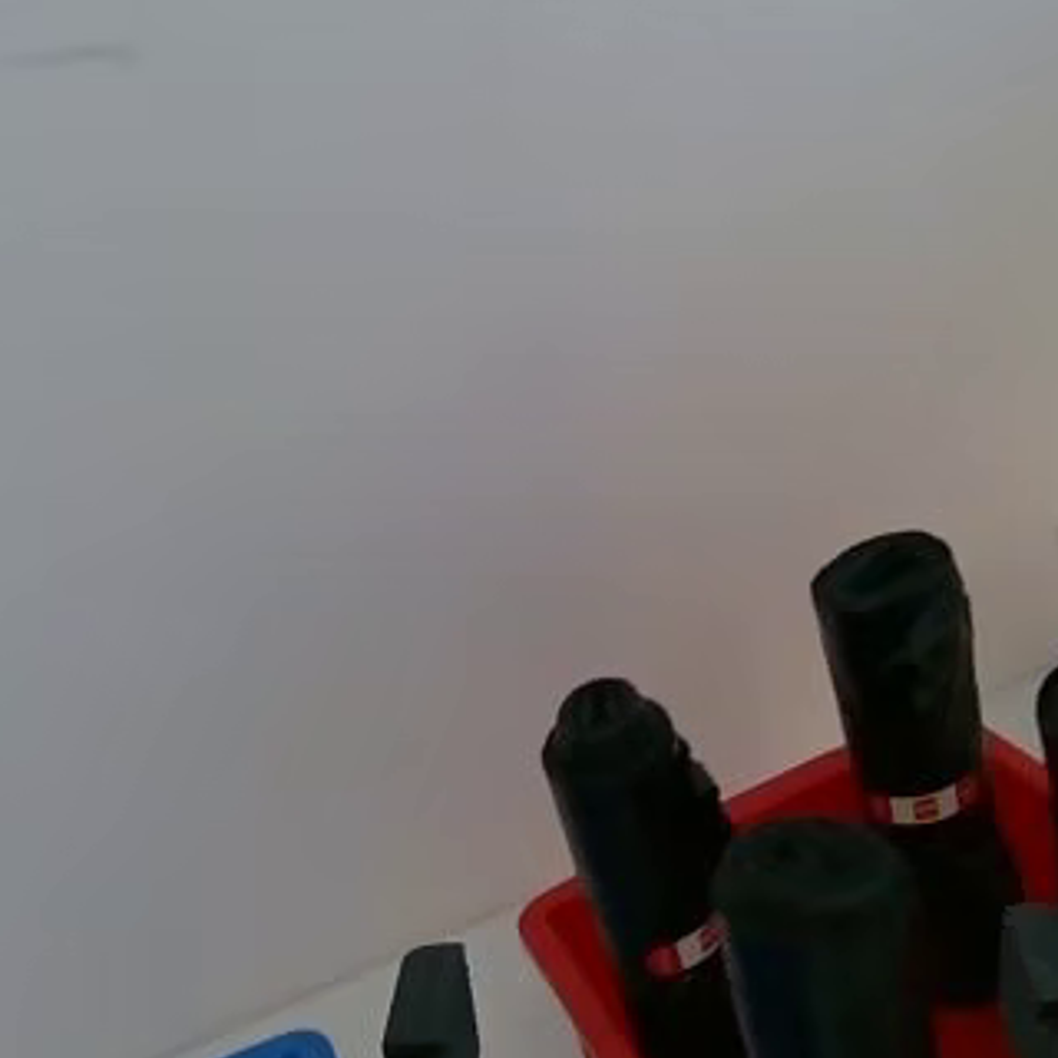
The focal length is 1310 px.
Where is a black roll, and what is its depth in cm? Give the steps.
Pixel: (814, 897)
Edge pixels: (748, 1047), (928, 1022)
Apparent size = √((928 − 748)² + (1047 − 1022)²) = 182 px
Physical size ≈ 3.7 cm
Depth = focal length × physical size ÷ apparent size = 1310 × 3.7 ÷ 182 = 26.6 cm
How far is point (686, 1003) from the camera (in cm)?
36.2
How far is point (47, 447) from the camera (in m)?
0.42
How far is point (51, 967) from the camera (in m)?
0.46
